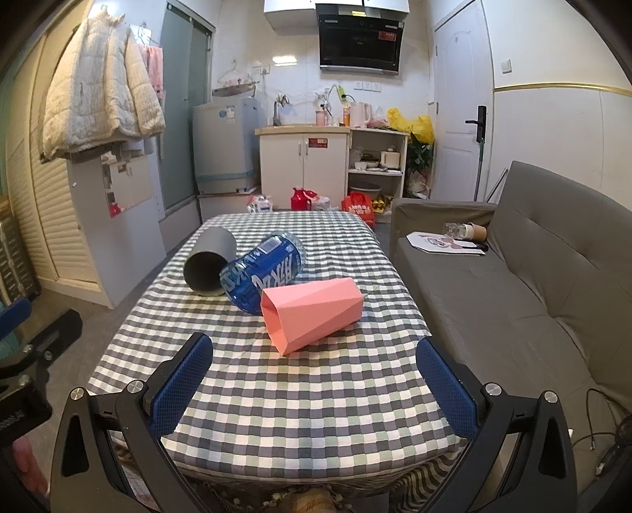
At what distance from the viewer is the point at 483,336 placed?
0.505 meters

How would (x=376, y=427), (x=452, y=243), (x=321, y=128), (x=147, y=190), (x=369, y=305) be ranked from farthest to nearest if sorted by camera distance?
1. (x=321, y=128)
2. (x=147, y=190)
3. (x=452, y=243)
4. (x=369, y=305)
5. (x=376, y=427)

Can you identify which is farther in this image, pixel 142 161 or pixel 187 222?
pixel 187 222

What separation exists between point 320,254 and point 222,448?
0.339 meters

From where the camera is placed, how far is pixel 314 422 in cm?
17.2

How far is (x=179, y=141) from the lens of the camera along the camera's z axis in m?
1.537

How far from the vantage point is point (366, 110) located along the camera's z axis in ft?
5.634

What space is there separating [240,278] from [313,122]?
7.220 ft

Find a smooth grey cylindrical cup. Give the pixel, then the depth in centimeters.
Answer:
[209, 263], 35.9 centimeters

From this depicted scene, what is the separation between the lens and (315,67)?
173.2cm

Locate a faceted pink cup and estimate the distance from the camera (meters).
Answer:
(312, 314), 0.225 meters

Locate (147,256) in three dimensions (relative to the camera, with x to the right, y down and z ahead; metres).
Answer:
(-1.087, -0.060, 1.301)

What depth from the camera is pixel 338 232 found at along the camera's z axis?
1.694 ft

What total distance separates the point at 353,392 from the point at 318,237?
33.8 centimetres

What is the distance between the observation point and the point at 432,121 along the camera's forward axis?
1.778m

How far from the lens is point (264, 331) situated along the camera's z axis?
26.6 centimetres

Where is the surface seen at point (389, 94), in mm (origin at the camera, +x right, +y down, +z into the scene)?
(693, -1621, 1814)

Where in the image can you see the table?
(300, 399)

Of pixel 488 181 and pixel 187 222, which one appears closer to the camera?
pixel 488 181

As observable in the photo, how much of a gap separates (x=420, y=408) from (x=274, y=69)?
102.33 inches
